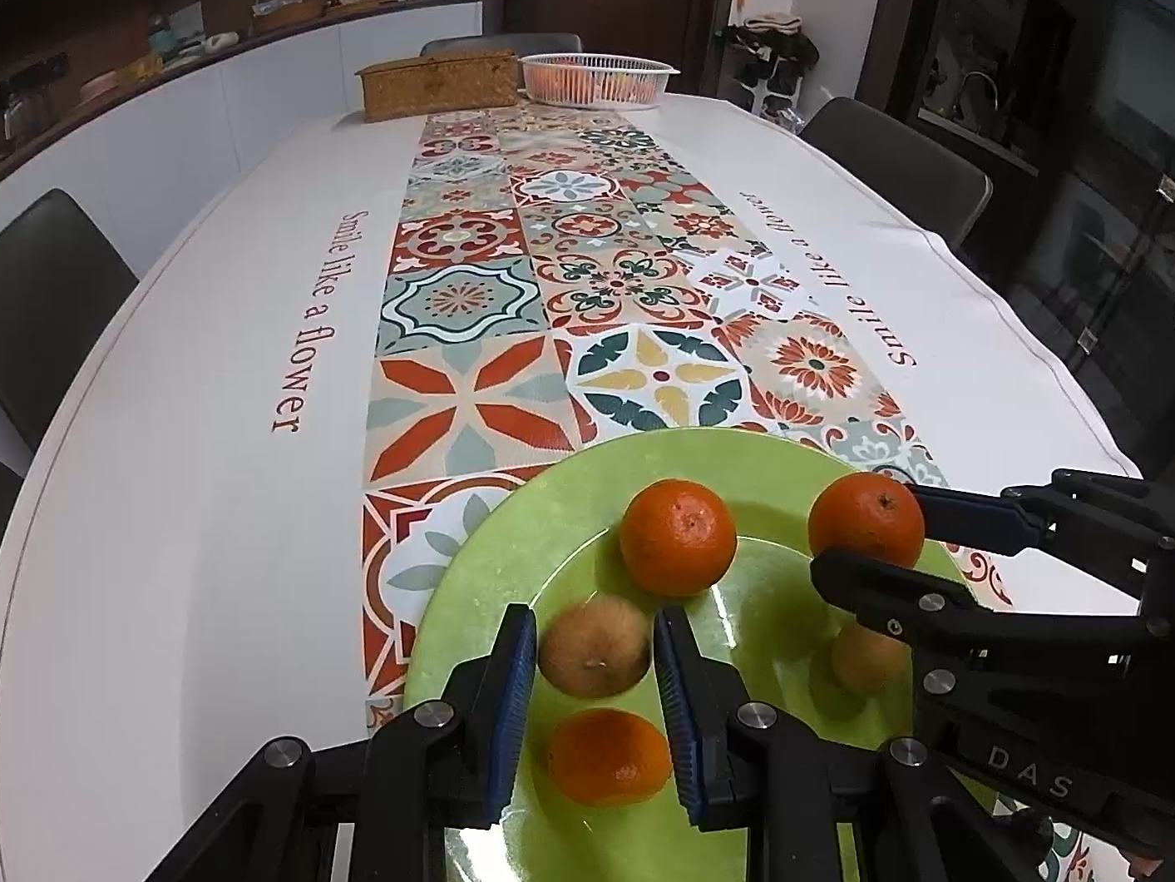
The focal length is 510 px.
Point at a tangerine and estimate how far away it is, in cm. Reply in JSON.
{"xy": [678, 535], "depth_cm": 16.3}
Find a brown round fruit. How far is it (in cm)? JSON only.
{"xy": [593, 650], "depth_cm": 10.9}
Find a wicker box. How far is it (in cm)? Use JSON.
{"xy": [437, 82], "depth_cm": 59.3}
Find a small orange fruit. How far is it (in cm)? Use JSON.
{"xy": [609, 759], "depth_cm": 12.6}
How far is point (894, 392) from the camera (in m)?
0.28
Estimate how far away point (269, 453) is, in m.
0.22
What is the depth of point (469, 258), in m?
0.33
